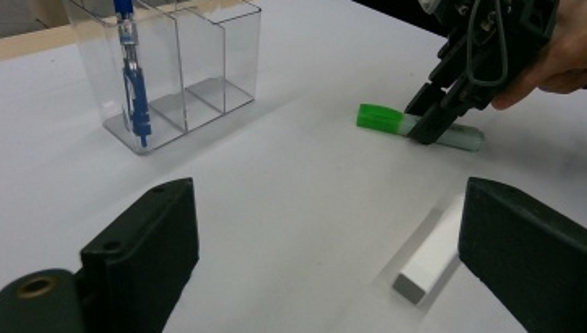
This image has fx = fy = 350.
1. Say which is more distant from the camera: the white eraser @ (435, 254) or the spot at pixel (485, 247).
The white eraser @ (435, 254) lies farther out.
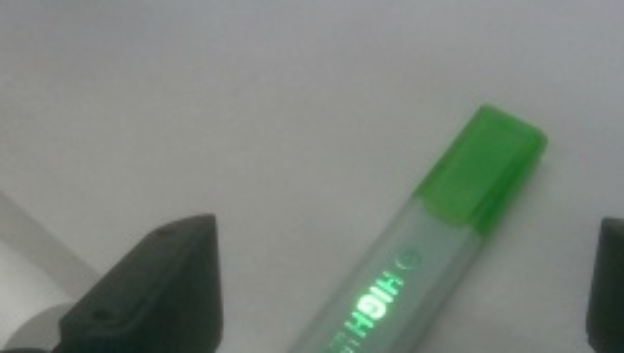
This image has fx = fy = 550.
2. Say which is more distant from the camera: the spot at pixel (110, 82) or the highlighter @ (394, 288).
The spot at pixel (110, 82) lies farther out.
